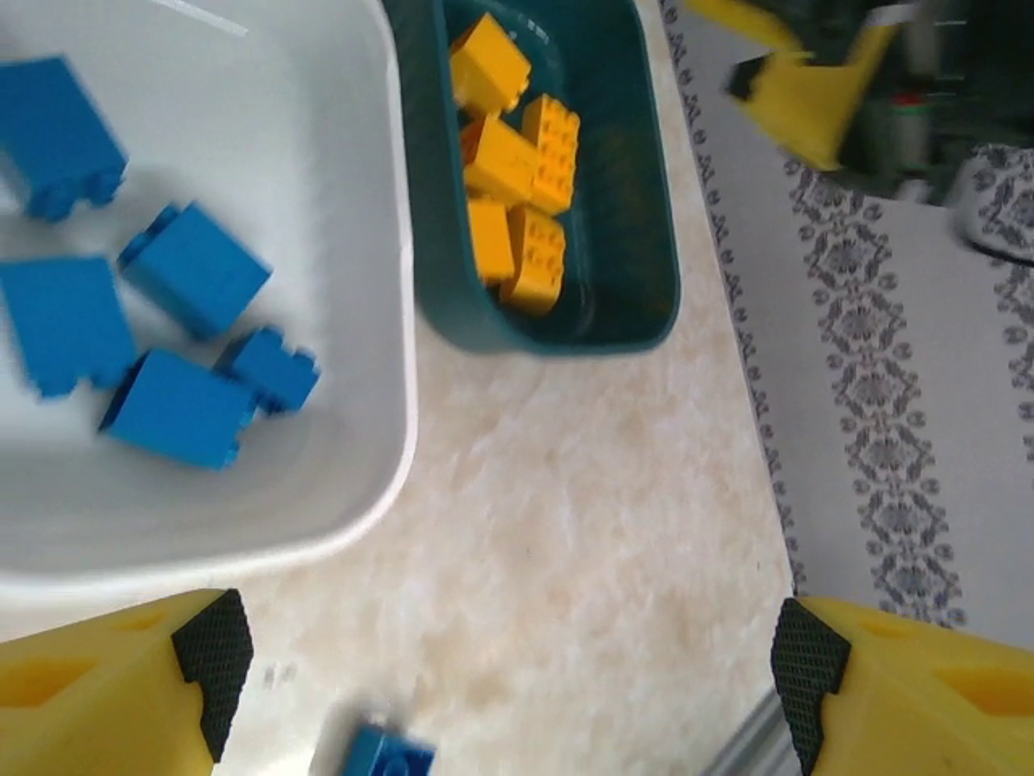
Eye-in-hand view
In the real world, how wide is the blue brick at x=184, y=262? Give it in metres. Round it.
I'd put it at 0.05 m.
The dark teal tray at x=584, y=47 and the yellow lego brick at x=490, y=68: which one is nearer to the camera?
That would be the yellow lego brick.
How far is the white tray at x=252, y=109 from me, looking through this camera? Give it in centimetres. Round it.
I'd estimate 29 cm.
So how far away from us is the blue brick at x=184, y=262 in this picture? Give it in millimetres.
It's roughly 231 mm from the lens.
